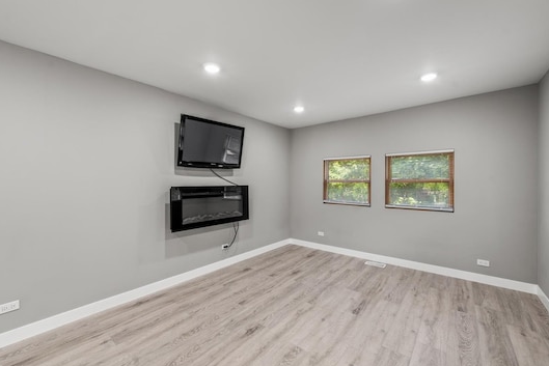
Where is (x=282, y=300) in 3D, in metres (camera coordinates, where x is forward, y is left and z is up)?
(2.86, -0.09, -1.38)

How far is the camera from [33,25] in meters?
1.86

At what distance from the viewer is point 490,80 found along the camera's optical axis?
292 centimetres

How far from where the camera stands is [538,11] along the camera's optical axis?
175 centimetres

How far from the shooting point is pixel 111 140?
2.73m

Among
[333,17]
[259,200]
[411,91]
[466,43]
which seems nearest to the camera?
[333,17]

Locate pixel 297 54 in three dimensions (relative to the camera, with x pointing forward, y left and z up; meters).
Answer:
(2.32, -0.21, 1.21)

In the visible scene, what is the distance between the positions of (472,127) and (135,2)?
412 cm

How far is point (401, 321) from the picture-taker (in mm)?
2435

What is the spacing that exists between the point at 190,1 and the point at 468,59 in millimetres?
2586

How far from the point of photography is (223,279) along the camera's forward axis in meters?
3.46

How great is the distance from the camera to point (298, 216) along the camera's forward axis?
5.32 metres

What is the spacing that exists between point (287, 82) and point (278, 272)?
107 inches

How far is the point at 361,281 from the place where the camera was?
134 inches

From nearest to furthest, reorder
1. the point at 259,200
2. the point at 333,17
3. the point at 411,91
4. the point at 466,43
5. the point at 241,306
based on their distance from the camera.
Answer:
the point at 333,17, the point at 466,43, the point at 241,306, the point at 411,91, the point at 259,200

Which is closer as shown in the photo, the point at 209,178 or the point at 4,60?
the point at 4,60

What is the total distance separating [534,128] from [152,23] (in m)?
4.34

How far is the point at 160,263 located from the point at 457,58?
13.2 ft

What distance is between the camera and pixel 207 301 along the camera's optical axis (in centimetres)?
282

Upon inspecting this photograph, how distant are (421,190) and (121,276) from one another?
4347 millimetres

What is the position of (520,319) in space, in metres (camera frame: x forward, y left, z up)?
(2.45, -2.44, -1.36)

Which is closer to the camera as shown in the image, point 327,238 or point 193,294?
point 193,294

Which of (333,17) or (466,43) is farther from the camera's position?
(466,43)
